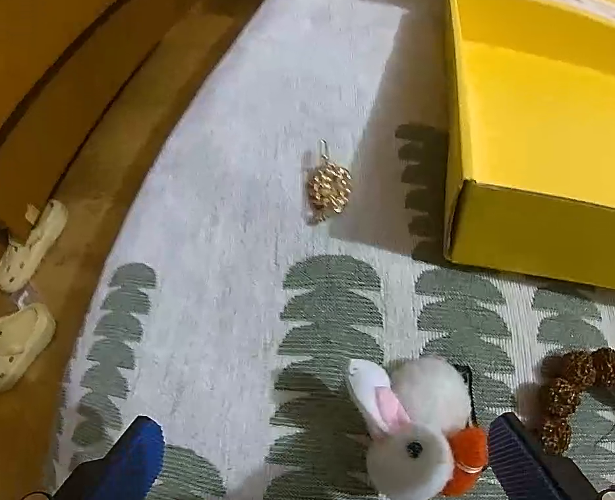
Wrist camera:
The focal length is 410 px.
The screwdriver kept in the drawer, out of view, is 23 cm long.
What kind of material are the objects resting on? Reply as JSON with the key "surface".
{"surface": "fabric"}

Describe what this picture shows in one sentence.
A plush white rabbit, a small gold-coloured ornament, a brown beaded loop and an open yellow box lie on a pale cloth with a green leaf-like pattern, with a pair of cream clogs on the floor to the left.

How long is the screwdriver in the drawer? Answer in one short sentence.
The screwdriver is 23 cm long.

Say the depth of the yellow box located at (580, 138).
22.5 cm

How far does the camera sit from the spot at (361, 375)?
13.0 cm

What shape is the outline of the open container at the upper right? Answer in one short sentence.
It is rectangular.

